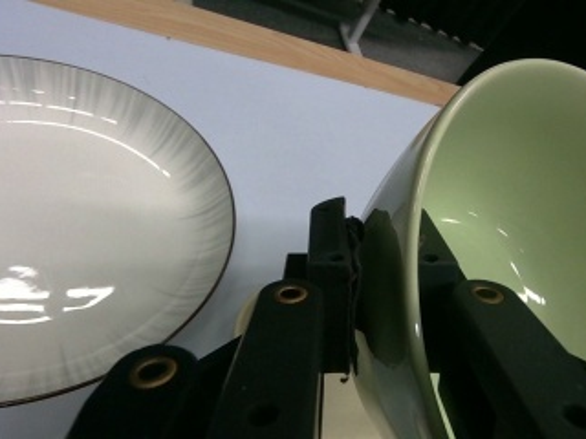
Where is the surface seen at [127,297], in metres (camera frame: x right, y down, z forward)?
(-0.079, 0.038, 0.199)

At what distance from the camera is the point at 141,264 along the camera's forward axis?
0.211 metres

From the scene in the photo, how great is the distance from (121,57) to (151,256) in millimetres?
174

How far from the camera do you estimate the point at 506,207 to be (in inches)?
6.75

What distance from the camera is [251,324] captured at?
0.066 meters

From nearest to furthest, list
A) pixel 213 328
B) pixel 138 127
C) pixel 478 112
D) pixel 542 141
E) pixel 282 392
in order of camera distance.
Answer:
1. pixel 282 392
2. pixel 478 112
3. pixel 542 141
4. pixel 213 328
5. pixel 138 127

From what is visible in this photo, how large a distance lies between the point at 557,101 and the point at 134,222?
0.206 m

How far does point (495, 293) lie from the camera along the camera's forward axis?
0.227 feet

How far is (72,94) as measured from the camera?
0.788 feet

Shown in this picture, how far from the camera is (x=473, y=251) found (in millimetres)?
171

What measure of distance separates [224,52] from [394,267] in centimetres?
36.7

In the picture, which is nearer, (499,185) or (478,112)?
(478,112)

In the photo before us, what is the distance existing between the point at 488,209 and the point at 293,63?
1.033 feet

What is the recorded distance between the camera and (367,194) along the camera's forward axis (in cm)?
32.1

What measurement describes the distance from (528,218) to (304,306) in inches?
5.75

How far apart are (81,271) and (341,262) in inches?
6.43

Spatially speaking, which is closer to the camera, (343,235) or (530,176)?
(343,235)

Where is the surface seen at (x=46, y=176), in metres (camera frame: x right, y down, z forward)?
(-0.129, -0.023, 0.221)

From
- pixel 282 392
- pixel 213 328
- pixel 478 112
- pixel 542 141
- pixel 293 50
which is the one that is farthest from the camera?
pixel 293 50

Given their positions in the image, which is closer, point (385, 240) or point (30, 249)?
point (385, 240)

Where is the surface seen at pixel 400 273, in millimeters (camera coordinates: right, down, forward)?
(21, 11, 76)

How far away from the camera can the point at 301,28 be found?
172.2cm

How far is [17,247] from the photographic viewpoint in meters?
0.196
